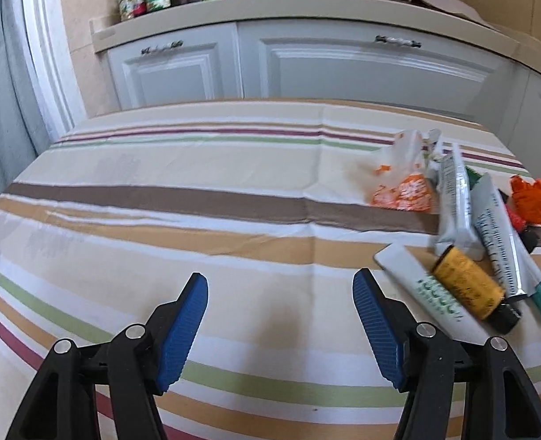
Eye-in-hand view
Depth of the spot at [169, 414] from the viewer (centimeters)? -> 10.5cm.
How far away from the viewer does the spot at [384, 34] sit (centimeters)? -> 49.4cm.
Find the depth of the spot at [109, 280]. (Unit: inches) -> 6.5in.
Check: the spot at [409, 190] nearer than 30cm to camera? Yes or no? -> Yes.
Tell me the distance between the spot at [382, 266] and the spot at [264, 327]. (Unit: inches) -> 3.3in.
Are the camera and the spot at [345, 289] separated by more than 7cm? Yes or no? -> Yes.
